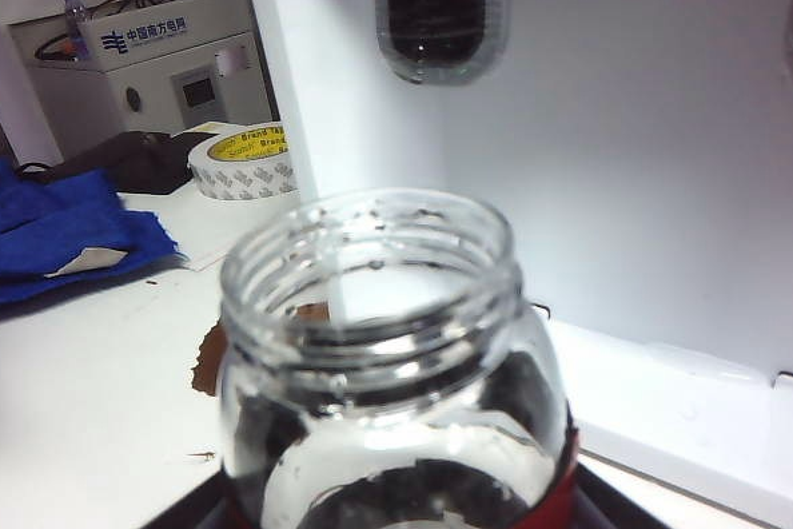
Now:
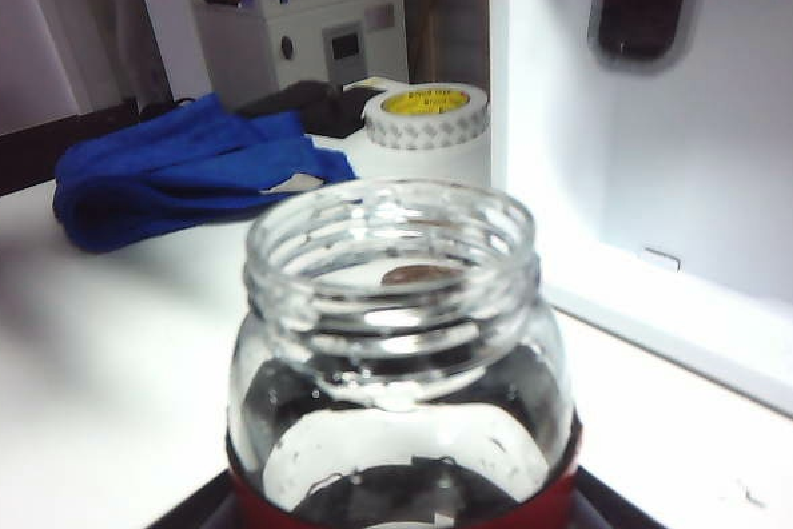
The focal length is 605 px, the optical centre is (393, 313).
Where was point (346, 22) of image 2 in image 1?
[196, 67]
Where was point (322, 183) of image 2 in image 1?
[129, 254]
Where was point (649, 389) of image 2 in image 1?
hidden
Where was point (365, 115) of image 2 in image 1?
[190, 165]
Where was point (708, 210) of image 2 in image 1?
[571, 244]
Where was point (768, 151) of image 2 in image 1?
[630, 166]
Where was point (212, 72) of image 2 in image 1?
[57, 133]
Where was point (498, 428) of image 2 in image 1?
moved
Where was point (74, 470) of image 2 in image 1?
out of view
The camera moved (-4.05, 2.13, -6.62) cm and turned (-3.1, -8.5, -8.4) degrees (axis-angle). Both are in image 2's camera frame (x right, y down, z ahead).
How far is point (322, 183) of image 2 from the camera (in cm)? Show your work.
Same point in image 1: (129, 254)
Lens distortion: small
With the camera's turn undone = (129, 254) rotated by (3.1, 8.5, 8.4) degrees = (241, 195)
Disparity in x = 241 - 322 = -81 px
Pixels from centre = 241 - 393 = -152 px
Depth = (focal length * move right - pixels from centre * move ahead) / disparity = (605 * (-4.05) - (-152) * (-6.62)) / (-81) = (-2450.25 - 1006.24) / (-81) = -3456.49 / (-81) = 42.7 cm
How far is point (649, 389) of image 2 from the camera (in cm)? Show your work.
Same point in image 1: hidden, so can't triangulate
Depth: about 25.9 cm
